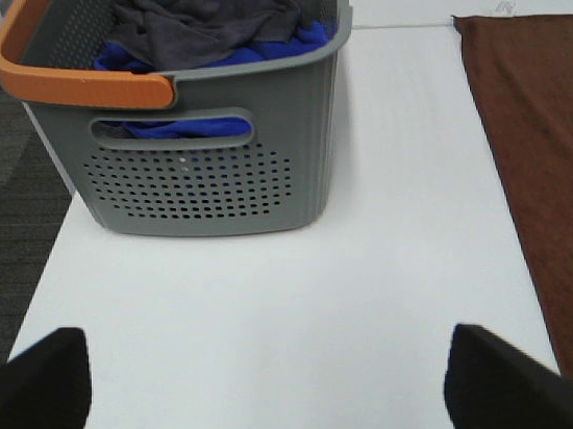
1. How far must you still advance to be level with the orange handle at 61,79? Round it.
Close to 26 cm.
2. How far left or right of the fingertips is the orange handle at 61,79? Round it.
Probably 13 cm to the left.
